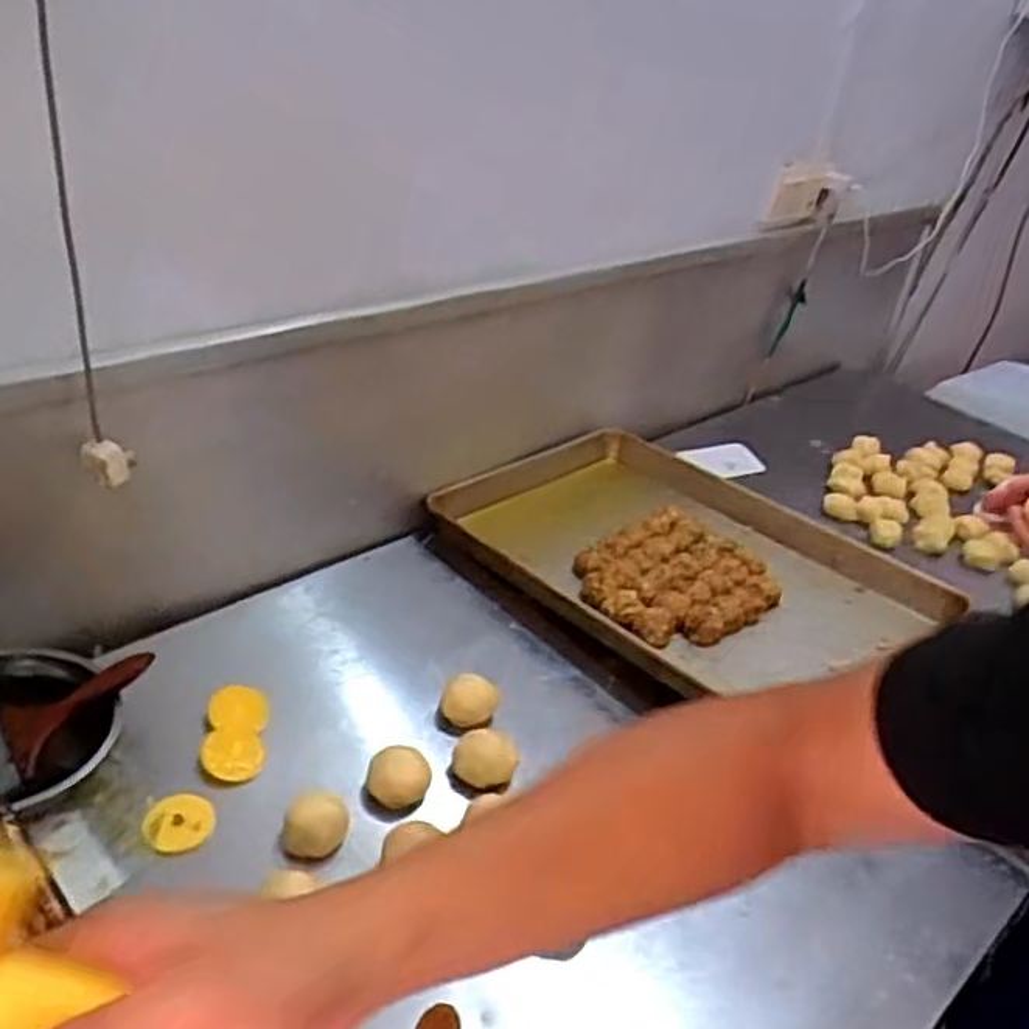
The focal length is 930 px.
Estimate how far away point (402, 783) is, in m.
0.857
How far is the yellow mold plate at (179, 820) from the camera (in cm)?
81.8
